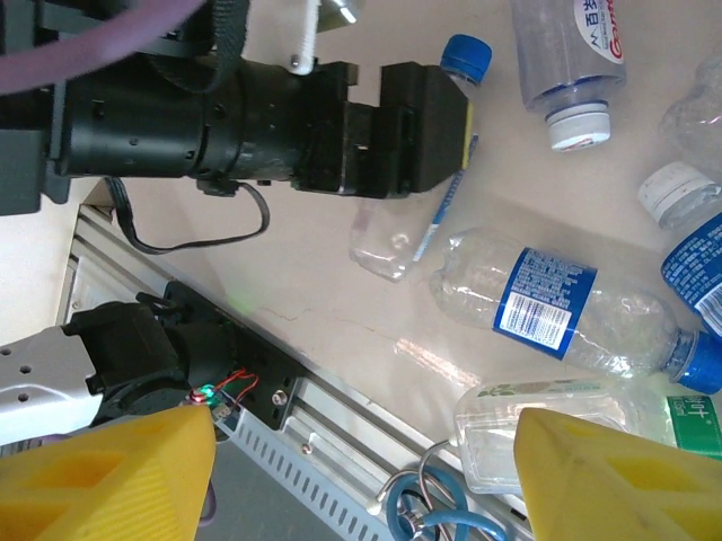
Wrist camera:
How far would I have to move to get from the surface at (71, 469) to the spot seen at (411, 230) in a straight line? [m]
About 0.290 m, straight-line.

what is distance of the spot seen at (411, 230) to the camera
[m]
0.340 m from the camera.

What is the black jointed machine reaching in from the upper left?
a robot arm

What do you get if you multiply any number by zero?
You always get zero.

From the camera's point of view, which is nearer: the surface at (29, 32) or the surface at (153, 193)?
That's the surface at (29, 32).

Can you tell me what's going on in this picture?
A black robot arm reaches over several clear plastic bottles lying on a pale surface, with yellow gripper fingers at the bottom edge and metal framing nearby.

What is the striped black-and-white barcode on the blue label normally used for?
scanning to identify a product

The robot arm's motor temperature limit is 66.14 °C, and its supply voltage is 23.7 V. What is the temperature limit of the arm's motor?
The motor's temperature limit is 66.14 °C.

Measure how far the surface at (468, 301) and the surface at (153, 193) are from each other. [m]
About 0.402 m, straight-line.

